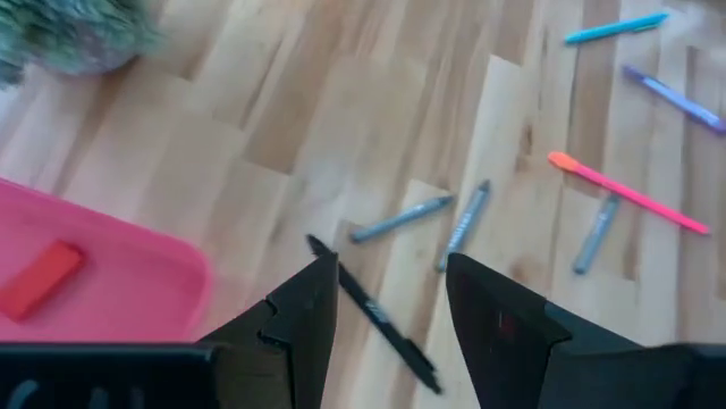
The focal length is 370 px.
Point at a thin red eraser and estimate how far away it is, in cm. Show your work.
Position in the image: (28, 289)
Edge pixels: (27, 267), (51, 294)
Span in the image = √((51 − 27)² + (294 − 267)²) = 36 px
Real span ≈ 2.2 cm
Distance = focal length × real span ÷ span in the image = 370 × 2.2 ÷ 36 = 22.6 cm
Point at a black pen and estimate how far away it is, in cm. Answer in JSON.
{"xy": [414, 358], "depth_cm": 26.1}
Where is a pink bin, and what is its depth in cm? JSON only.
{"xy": [134, 297], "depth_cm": 23.6}
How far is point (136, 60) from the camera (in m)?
0.271
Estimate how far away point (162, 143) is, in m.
0.263
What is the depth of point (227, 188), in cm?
26.6
